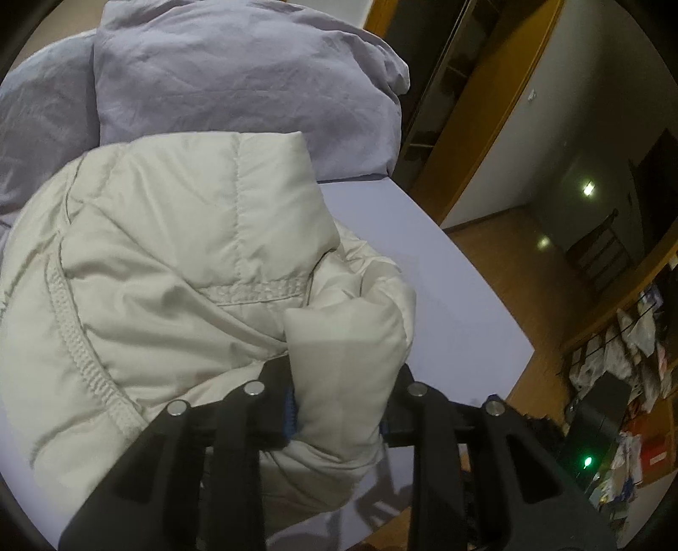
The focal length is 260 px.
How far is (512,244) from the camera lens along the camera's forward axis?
2.116 m

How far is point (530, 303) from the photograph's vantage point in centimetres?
165.4

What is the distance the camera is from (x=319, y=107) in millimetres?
348

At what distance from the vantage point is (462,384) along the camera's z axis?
0.909ft

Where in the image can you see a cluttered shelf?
(641, 332)

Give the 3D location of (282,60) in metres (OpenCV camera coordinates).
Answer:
(-0.079, -0.308, 0.270)

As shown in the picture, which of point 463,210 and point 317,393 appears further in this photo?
point 463,210

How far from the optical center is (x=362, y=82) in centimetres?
38.7

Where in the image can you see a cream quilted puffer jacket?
[169, 254]

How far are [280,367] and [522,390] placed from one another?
1671 mm

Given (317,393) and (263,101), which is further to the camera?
(263,101)

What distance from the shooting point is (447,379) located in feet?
0.904

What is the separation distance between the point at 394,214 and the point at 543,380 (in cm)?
169.4

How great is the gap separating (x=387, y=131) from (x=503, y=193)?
191.8cm

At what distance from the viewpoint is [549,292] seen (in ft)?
6.084

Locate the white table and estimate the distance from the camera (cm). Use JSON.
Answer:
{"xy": [449, 296], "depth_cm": 36.2}

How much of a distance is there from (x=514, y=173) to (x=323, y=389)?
7.284ft

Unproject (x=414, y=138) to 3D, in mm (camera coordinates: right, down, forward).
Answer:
(414, -750, 1236)

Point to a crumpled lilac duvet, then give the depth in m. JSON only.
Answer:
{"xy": [237, 76], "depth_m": 0.253}

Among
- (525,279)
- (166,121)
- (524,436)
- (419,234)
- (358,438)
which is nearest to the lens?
(524,436)

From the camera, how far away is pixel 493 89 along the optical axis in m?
0.897
